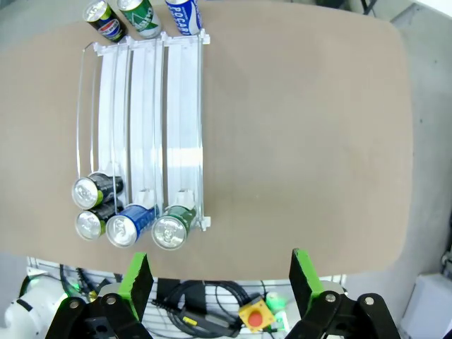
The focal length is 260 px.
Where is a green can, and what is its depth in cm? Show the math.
Pixel: (171, 227)
Opposite edges: (157, 219), (188, 232)
Size in the image = √((188 − 157)² + (232 − 219)²) = 34 px
True size ≈ 4.8 cm
Depth = focal length × true size ÷ size in the image = 260 × 4.8 ÷ 34 = 36.7 cm
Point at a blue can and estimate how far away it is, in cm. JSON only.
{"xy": [184, 10], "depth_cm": 36.5}
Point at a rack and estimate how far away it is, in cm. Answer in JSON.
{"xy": [124, 72], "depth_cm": 46.8}
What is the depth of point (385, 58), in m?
0.46
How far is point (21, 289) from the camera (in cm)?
61.0
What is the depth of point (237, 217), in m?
0.50
